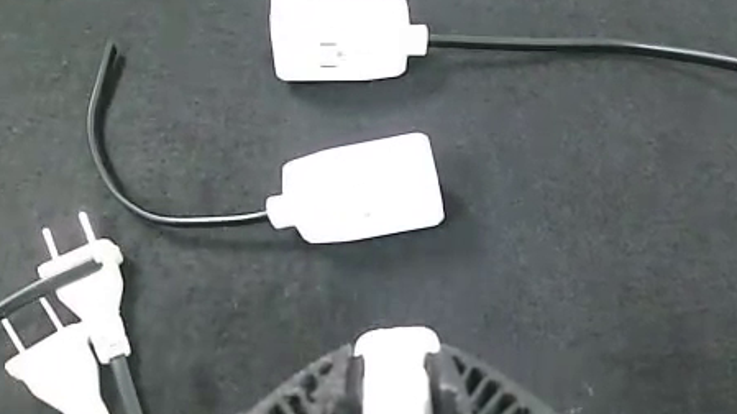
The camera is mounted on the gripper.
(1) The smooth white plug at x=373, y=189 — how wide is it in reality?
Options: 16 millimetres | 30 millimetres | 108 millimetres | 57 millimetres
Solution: 30 millimetres
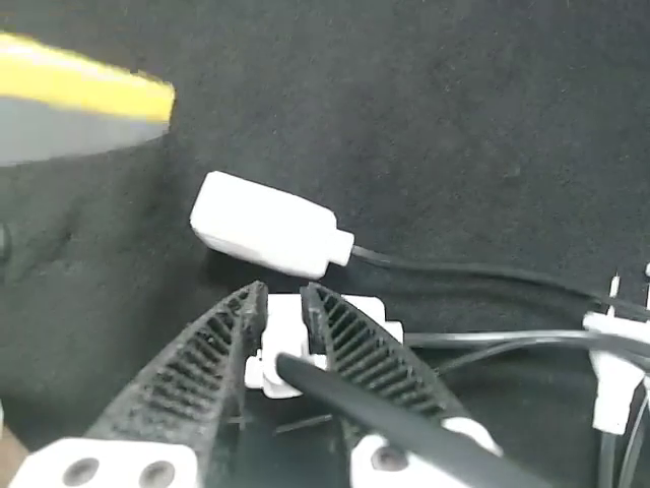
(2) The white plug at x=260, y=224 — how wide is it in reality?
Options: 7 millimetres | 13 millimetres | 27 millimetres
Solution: 27 millimetres
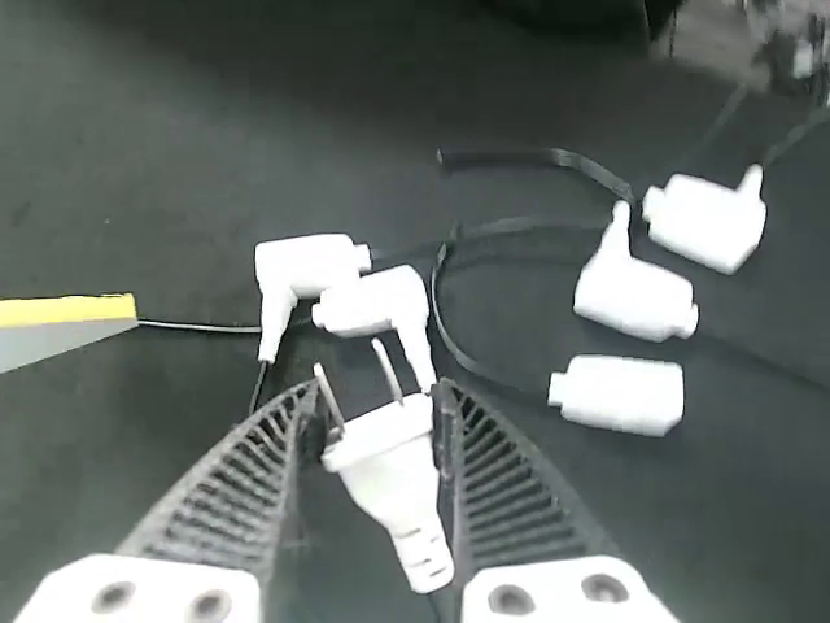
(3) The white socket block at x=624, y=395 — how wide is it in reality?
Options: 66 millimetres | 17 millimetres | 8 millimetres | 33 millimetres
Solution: 33 millimetres
